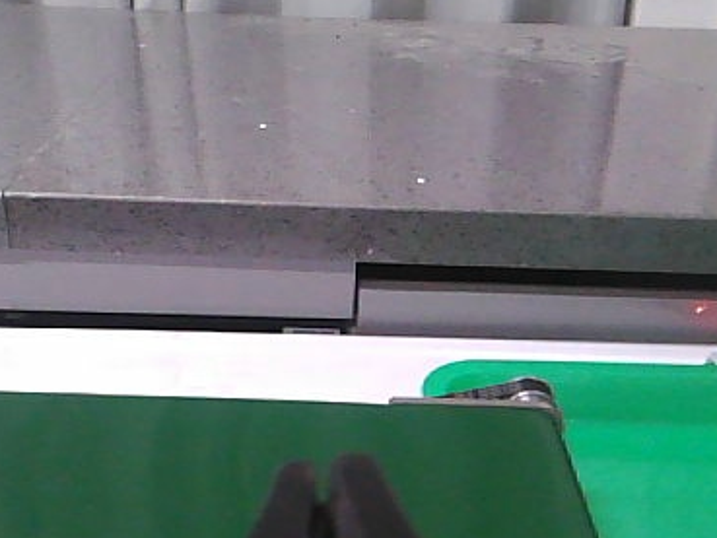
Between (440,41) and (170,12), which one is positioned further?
(170,12)

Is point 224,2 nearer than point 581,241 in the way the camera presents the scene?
No

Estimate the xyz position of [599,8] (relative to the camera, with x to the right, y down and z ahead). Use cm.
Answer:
(29.1, -31.5, 117.7)

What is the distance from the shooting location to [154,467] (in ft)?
1.283

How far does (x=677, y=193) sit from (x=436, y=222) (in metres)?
0.167

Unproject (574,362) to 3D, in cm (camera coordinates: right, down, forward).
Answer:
(12.4, 5.4, 55.9)

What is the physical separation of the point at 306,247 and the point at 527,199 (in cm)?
14.7

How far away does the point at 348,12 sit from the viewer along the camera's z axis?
1151 mm

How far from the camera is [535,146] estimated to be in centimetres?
72.3

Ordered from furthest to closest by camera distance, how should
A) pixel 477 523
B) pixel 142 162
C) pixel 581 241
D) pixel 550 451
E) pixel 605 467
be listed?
pixel 142 162, pixel 581 241, pixel 605 467, pixel 550 451, pixel 477 523

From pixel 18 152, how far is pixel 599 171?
0.405 metres

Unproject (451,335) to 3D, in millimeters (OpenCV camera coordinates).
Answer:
(63, 45, 650)

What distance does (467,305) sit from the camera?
641 mm

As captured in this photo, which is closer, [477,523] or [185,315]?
[477,523]

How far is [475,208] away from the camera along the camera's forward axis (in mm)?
601

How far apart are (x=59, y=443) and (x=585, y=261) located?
353 mm

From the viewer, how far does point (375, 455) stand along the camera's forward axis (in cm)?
40.6

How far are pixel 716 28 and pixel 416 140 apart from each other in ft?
2.067

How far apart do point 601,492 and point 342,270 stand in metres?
0.217

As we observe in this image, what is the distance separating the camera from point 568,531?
1.208 ft

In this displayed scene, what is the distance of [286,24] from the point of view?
110.2 cm

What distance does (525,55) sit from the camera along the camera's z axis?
1.008m

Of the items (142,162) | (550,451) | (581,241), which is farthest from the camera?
(142,162)
